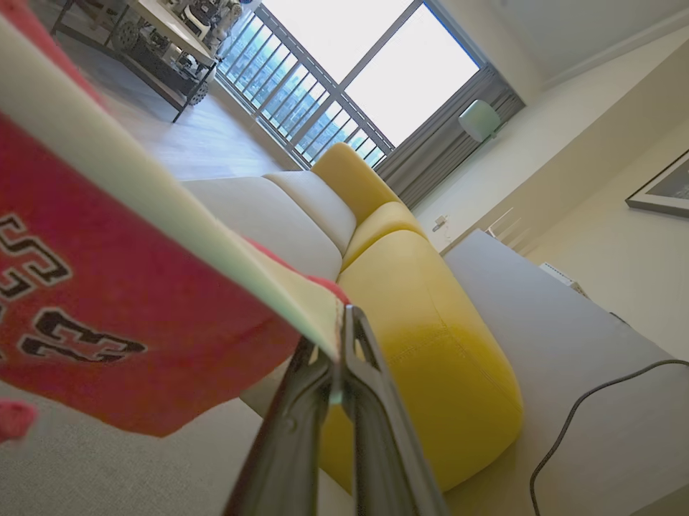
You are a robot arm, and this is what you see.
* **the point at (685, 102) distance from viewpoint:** 65.7 inches
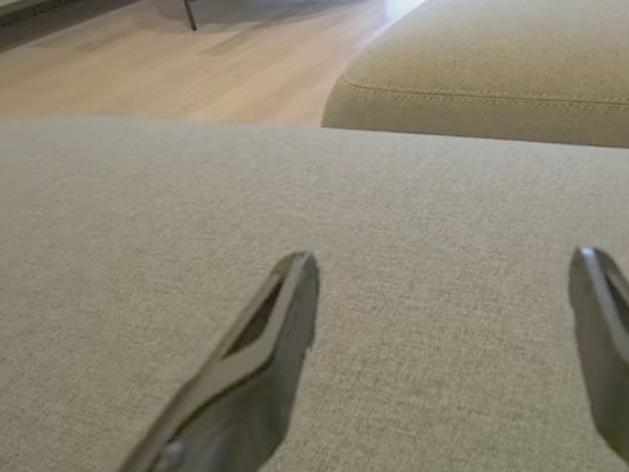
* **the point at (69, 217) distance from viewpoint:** 14.2 inches
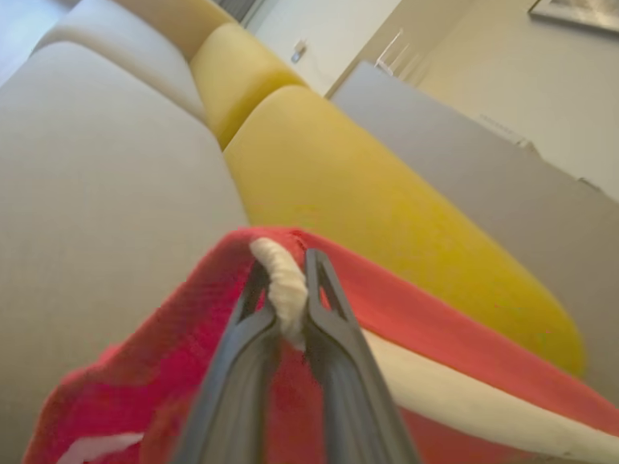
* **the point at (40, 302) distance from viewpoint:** 14.3 inches
